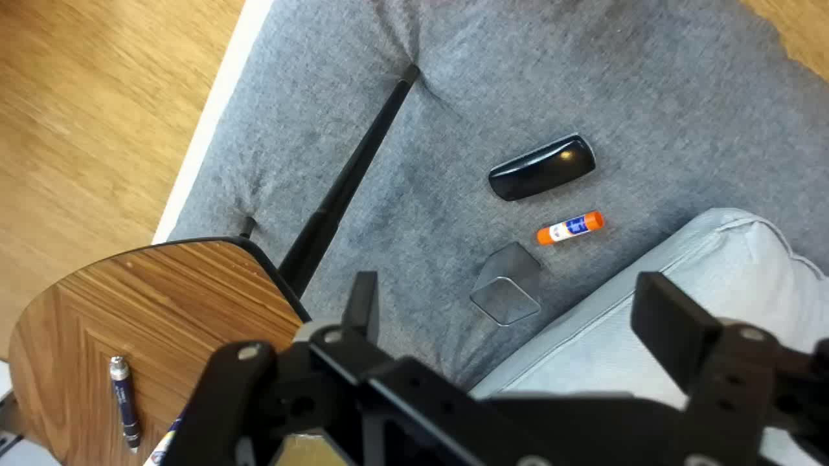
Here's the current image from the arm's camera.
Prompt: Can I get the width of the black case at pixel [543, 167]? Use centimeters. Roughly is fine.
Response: 6 centimetres

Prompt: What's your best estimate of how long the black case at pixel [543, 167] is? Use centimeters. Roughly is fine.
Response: 16 centimetres

